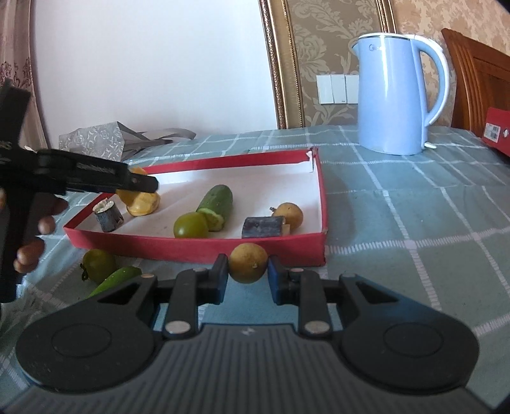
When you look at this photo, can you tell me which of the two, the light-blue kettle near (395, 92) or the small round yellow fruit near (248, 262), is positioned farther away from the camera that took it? the light-blue kettle
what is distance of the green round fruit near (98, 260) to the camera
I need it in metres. 0.192 metres, roughly.
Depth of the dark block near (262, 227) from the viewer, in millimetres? About 189 millimetres.
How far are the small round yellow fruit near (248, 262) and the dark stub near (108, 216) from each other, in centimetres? Estimated: 23.3 centimetres.
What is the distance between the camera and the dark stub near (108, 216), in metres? About 0.273 metres.
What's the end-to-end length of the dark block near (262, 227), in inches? It's about 1.5 inches long.
